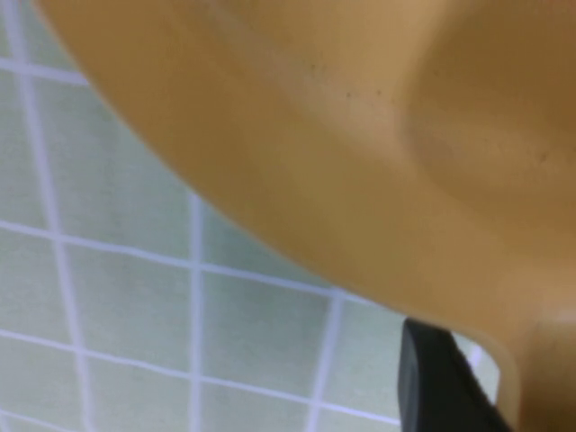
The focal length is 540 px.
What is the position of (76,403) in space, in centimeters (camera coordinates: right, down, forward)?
(-7.6, 6.5, 20.2)

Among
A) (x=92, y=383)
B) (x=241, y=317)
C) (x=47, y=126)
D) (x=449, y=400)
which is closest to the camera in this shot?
(x=449, y=400)

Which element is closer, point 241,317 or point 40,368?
point 241,317

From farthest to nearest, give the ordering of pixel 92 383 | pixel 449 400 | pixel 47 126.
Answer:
pixel 92 383
pixel 47 126
pixel 449 400

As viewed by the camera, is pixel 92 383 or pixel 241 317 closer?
pixel 241 317

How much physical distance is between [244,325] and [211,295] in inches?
0.54

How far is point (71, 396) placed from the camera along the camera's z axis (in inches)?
7.88

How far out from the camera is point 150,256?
15.3 cm

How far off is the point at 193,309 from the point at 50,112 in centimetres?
6.7

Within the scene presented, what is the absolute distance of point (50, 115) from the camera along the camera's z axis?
0.436 ft

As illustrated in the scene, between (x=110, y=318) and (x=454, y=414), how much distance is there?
0.123m

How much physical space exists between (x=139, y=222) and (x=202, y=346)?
0.048m

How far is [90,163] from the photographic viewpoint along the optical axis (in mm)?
138

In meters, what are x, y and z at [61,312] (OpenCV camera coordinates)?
(-0.071, 0.027, 0.174)

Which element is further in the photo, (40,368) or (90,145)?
(40,368)

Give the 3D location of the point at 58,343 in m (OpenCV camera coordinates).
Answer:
(-0.076, 0.039, 0.184)

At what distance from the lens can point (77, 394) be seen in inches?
7.82

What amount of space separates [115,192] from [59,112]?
0.076 feet

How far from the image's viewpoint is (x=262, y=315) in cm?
15.8

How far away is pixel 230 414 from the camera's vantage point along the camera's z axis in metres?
0.188

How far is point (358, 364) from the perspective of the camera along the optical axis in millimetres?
163

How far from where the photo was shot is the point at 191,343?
6.73 inches

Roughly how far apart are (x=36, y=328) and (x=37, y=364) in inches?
0.77
